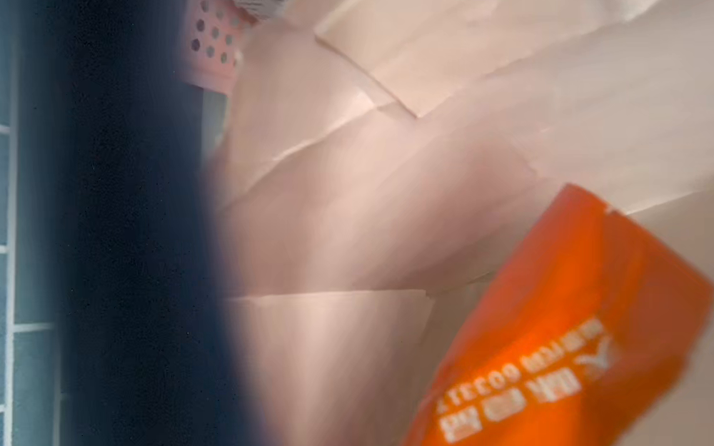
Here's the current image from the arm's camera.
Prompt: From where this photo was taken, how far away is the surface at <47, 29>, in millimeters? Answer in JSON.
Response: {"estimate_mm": 384}

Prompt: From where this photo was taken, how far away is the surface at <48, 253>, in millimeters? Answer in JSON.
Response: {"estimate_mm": 376}

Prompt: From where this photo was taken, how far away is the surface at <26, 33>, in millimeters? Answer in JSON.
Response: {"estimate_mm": 370}

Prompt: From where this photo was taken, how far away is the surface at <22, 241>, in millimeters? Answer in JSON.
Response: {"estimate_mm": 358}

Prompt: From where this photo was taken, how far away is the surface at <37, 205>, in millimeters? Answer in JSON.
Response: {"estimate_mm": 370}

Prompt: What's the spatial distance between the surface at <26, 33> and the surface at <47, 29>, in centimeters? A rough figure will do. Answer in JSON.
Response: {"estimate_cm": 2}

